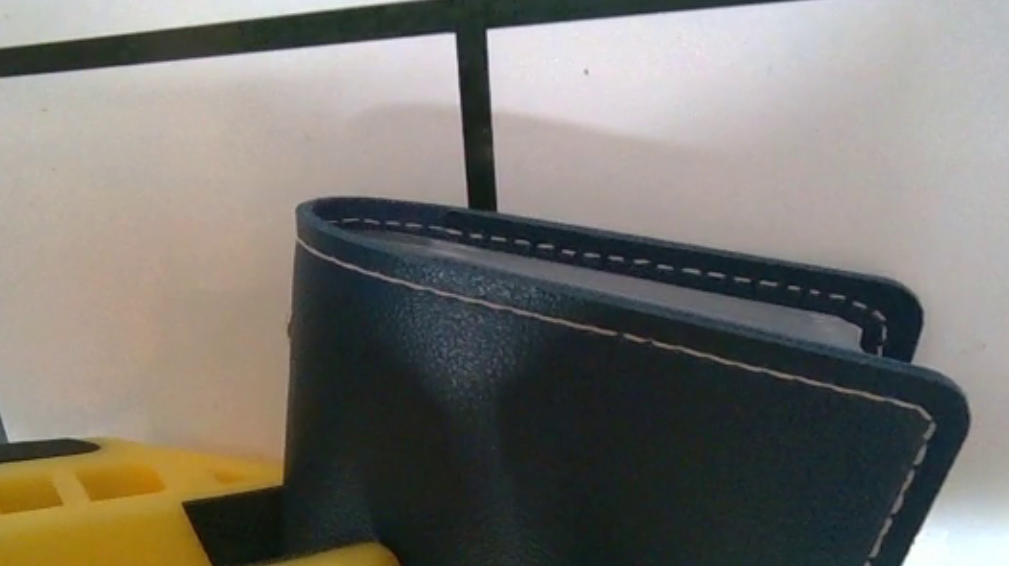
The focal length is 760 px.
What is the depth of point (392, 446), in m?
0.098
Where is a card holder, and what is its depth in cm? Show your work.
Location: (693, 444)
Edge pixels: (290, 414), (940, 484)
Apparent span = √((940 - 290)² + (484 - 414)²) = 654 px
True span ≈ 8.0 cm
Distance = focal length × true span / apparent span = 760 × 8.0 / 654 = 9.3 cm
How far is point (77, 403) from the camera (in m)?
0.133
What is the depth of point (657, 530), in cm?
9.0
